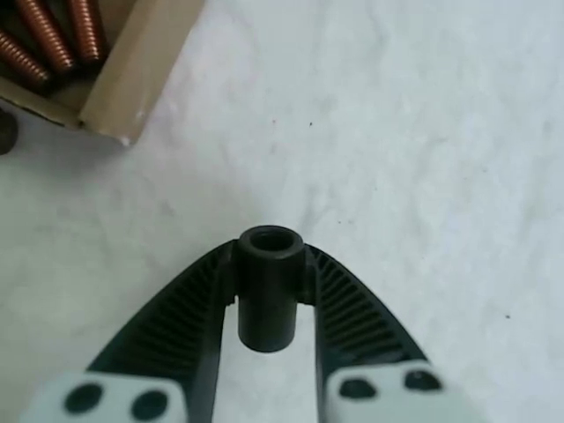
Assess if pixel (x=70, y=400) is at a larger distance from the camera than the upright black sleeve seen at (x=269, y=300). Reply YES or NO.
NO

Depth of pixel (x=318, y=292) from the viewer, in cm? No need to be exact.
11 centimetres

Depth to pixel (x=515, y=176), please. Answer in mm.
164 millimetres

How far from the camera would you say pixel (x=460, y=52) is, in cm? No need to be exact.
16 centimetres

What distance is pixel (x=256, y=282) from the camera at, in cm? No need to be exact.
12 centimetres

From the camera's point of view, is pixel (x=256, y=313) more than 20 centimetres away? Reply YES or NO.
NO

